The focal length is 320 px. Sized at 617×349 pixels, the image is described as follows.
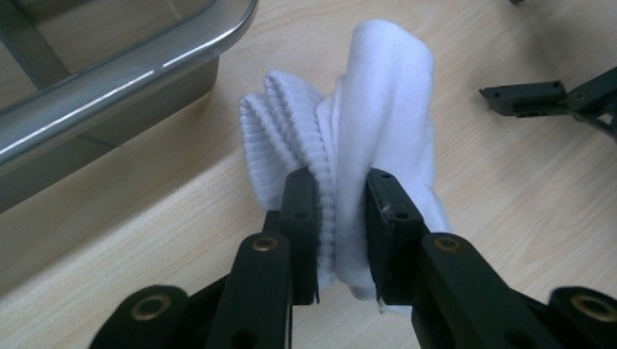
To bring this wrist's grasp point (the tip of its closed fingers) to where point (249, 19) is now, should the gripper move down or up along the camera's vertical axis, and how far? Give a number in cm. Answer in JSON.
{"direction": "up", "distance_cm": 4.7}

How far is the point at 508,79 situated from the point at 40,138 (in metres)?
0.241

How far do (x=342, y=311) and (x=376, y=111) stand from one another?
0.114 metres

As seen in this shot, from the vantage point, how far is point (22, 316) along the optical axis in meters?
0.128

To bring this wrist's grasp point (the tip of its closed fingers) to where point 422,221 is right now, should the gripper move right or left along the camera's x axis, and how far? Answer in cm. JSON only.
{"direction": "right", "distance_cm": 1.7}

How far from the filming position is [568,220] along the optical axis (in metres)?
0.213

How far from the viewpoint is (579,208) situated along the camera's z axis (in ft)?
0.711

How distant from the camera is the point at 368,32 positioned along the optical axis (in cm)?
9.7

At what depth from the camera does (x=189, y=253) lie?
0.147 m

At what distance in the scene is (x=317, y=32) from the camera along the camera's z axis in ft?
0.558

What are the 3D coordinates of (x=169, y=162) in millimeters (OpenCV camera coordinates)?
(-65, -6, 146)

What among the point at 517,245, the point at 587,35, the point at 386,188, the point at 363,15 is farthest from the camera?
the point at 587,35

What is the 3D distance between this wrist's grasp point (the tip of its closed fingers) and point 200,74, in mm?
70

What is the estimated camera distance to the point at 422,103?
0.111 meters

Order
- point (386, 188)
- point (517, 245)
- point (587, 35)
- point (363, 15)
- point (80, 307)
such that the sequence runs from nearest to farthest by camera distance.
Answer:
point (386, 188) → point (80, 307) → point (363, 15) → point (517, 245) → point (587, 35)

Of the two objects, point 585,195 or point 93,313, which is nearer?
point 93,313

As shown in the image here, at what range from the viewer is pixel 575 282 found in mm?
211

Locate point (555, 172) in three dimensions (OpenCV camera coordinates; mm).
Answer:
(167, -2, 213)

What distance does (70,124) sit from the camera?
0.067 meters

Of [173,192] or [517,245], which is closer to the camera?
[173,192]

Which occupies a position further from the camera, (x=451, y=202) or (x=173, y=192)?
(x=451, y=202)

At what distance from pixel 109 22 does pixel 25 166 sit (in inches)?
3.20

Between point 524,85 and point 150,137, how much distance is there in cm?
19.8

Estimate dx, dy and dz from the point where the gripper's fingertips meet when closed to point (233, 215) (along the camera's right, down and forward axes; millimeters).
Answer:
(-46, 12, 39)

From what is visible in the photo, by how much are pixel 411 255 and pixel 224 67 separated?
12.6cm

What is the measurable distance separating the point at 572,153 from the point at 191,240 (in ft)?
0.831

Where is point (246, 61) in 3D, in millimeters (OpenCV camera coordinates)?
(-31, -57, 159)
